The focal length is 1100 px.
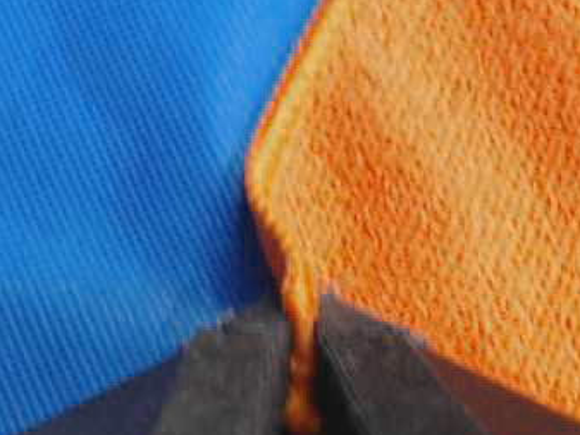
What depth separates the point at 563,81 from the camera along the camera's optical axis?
0.562 feet

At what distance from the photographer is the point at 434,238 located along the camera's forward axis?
166mm

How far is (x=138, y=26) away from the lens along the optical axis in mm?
167

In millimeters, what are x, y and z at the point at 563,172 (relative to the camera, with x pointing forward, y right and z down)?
(168, 41, -7)

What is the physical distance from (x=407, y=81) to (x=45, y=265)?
0.06m

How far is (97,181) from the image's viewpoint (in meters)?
0.16

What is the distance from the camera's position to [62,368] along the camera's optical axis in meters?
0.16

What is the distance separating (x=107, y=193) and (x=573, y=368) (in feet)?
0.24

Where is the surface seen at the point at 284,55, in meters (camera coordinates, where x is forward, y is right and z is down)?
(0.178, -0.001, -0.026)

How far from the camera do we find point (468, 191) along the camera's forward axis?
16.7 cm

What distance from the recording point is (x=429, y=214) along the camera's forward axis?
16.7 cm

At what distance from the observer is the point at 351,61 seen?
0.17 m

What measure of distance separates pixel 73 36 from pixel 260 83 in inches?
1.18

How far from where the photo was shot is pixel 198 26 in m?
0.17

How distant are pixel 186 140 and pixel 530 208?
53mm

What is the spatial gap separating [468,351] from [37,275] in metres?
0.06

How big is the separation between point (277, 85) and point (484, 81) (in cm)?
3.2

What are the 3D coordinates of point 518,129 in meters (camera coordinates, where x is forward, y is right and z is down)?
(0.170, 0.035, -0.013)
